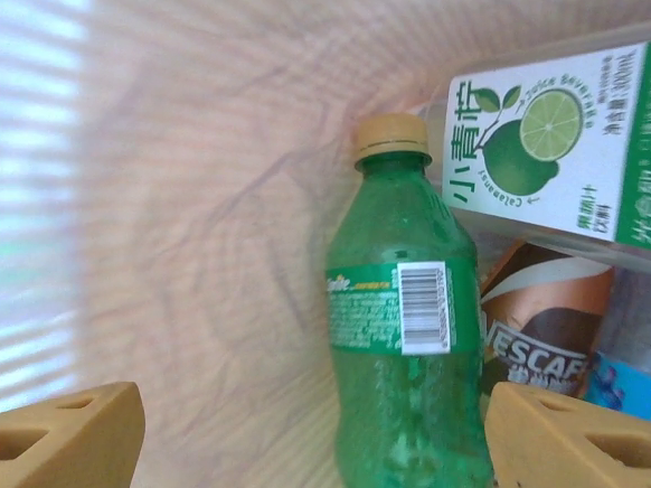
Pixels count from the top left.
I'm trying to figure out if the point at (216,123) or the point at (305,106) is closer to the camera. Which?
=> point at (216,123)
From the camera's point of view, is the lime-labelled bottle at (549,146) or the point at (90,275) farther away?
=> lime-labelled bottle at (549,146)
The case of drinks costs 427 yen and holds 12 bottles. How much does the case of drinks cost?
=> 427 yen
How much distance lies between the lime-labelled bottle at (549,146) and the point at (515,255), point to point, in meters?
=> 0.059
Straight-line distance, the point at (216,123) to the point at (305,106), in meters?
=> 0.044
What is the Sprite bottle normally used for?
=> It is used to hold a soft drink for someone to drink.
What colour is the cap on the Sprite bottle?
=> Yellow-orange
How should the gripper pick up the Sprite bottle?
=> Grip it gently around its body so the plastic isn't crushed, and keep it steady while lifting.
